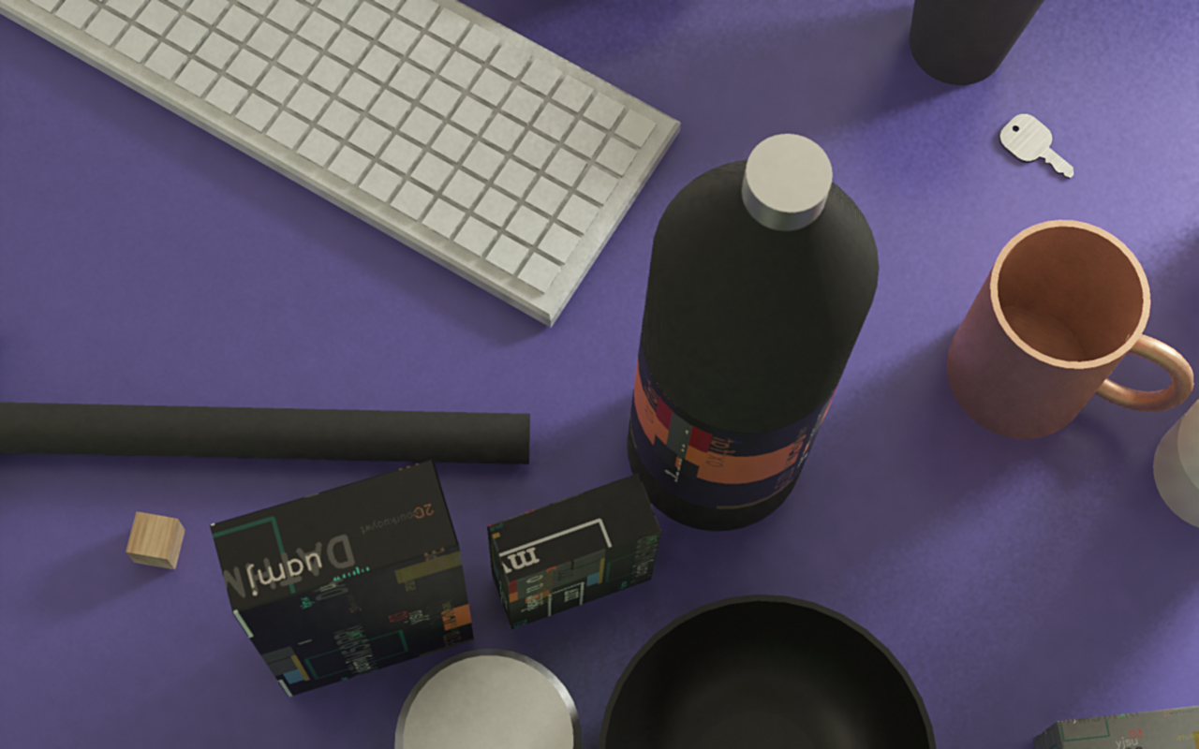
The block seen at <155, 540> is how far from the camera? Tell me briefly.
About 36.5 inches.

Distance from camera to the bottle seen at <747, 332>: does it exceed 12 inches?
Yes

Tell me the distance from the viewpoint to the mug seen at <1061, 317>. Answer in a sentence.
It's about 39.0 inches away.

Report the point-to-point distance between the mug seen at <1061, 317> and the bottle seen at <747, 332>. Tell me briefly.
Best guess: 12.5 inches.

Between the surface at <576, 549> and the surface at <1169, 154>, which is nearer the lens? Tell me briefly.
Closer: the surface at <576, 549>

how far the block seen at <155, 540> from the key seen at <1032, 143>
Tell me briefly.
Looks like 19.4 inches.

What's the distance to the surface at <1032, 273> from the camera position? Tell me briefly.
Estimated at 37.7 inches.

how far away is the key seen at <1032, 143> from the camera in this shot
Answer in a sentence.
The key seen at <1032, 143> sits about 40.5 inches away.

